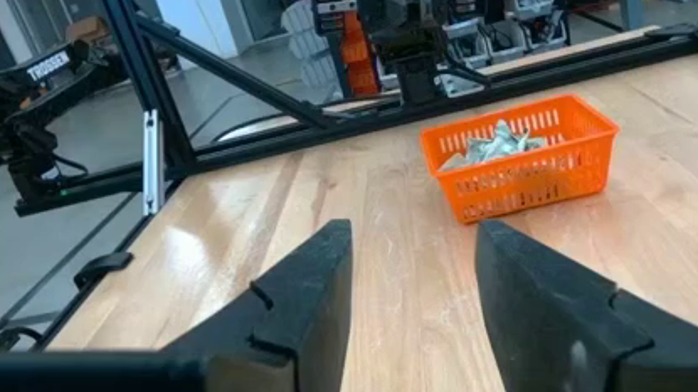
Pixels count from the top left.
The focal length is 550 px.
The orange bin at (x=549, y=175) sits 43.7 centimetres from the camera.
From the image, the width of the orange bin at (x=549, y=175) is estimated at 14.2 centimetres.
